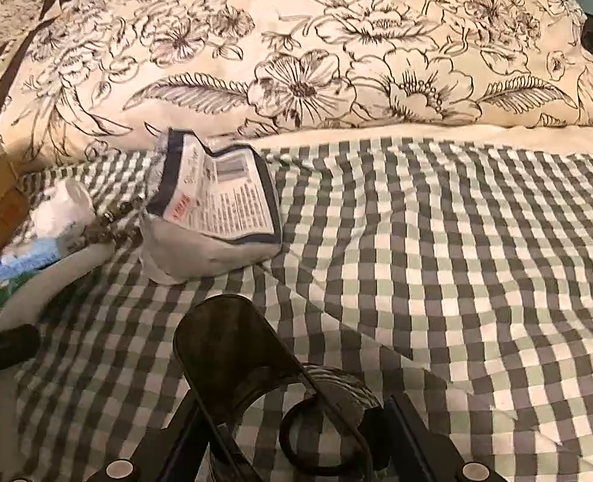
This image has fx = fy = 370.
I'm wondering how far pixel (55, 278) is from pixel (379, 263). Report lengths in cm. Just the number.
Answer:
18.9
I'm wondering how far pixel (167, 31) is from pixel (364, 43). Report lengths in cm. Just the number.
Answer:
21.4
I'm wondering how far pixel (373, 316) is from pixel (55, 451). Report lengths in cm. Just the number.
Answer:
18.4
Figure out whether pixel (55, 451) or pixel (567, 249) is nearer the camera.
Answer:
pixel (55, 451)
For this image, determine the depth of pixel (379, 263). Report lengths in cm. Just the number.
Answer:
20.4
